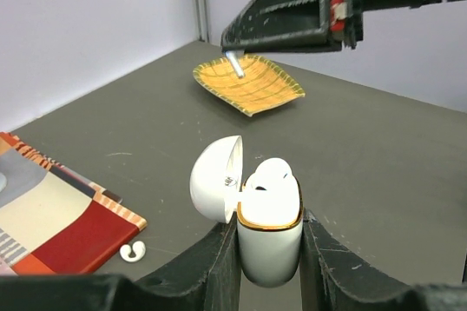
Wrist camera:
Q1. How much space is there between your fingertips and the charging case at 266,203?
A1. Approximately 3.9 cm.

